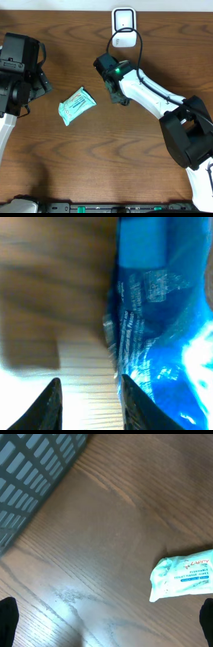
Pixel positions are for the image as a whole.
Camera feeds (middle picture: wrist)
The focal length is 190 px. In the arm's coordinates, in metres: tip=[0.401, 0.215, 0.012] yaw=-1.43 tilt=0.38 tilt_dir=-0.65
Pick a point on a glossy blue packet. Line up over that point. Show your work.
Glossy blue packet: at (165, 318)
Spot straight below the gripper: (77, 376)
Offset right in the picture ≈ 0.046 m
Offset up in the picture ≈ 0.035 m
Picture right, in the arm's axes = (cos(yaw), sin(yaw)) = (cos(-1.43), sin(-1.43)) = (0.140, -0.990)
Picture up, in the arm's axes = (-sin(yaw), cos(yaw)) = (0.990, 0.140)
Move = offset right × picture right + offset up × picture up = 0.046 × (0.140, -0.990) + 0.035 × (0.990, 0.140) = (0.041, -0.041) m
Target = tip + move = (0.401, 0.215) + (0.041, -0.041) = (0.442, 0.174) m
Length of the move = √(0.041² + (-0.041)²) = 0.058 m
Lined up already (within 0.02 m)? 0.058 ≥ 0.02, so no
